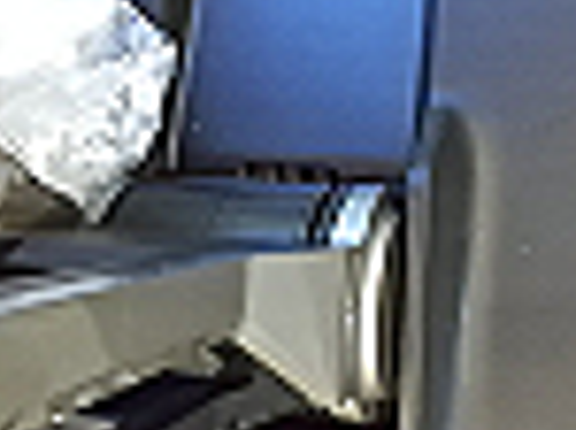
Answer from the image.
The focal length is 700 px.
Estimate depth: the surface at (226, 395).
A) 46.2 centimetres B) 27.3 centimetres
B

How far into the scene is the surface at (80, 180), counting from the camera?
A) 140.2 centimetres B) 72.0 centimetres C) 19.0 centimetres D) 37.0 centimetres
D

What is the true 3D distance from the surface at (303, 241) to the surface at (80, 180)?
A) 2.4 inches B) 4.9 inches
B

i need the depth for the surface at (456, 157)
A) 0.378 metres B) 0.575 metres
A

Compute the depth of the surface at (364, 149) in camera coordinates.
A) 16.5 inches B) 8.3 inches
A

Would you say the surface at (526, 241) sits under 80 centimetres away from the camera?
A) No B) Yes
B

